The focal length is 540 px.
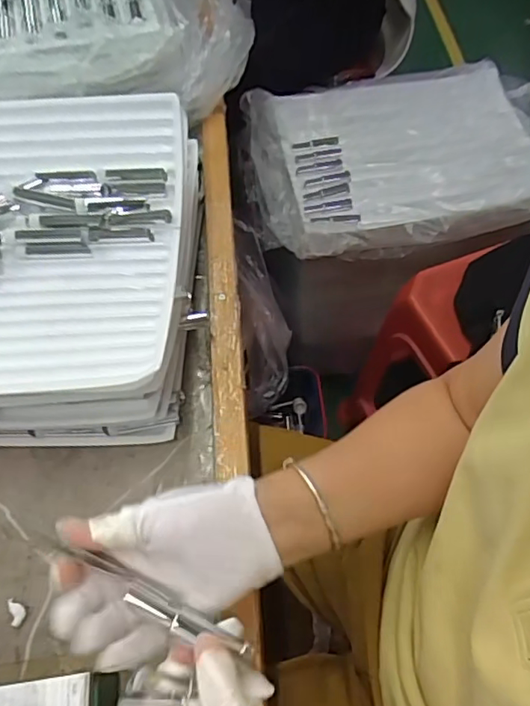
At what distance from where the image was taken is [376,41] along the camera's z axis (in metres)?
1.14

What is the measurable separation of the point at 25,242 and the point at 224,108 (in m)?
0.37

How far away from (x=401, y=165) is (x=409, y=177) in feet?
0.09

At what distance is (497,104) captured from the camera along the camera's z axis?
100.2 cm

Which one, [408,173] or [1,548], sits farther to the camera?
[408,173]

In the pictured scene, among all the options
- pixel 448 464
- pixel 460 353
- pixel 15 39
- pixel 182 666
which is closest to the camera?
pixel 182 666

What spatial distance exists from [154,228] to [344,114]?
2.077 ft

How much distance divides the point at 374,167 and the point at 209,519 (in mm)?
768

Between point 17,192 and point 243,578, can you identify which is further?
point 17,192

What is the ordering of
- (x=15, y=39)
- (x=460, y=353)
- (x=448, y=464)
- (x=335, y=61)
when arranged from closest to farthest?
(x=448, y=464) < (x=15, y=39) < (x=460, y=353) < (x=335, y=61)

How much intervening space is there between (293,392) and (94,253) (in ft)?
2.64

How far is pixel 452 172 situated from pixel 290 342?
439 millimetres

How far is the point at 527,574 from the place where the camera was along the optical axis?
24.4 cm

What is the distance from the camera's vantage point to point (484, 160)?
0.92 metres

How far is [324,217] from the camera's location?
0.87 metres

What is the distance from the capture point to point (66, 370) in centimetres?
41.2

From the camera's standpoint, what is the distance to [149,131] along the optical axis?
552 millimetres

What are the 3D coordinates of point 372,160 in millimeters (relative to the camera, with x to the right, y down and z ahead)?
(183, -322, 932)

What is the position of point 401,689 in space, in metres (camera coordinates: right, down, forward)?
(0.098, 0.245, 0.371)

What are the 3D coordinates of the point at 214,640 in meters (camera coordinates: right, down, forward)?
(-0.028, 0.158, 0.290)

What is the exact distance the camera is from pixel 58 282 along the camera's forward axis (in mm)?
483

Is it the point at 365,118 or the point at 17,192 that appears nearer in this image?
the point at 17,192

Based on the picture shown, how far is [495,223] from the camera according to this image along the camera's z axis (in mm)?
868
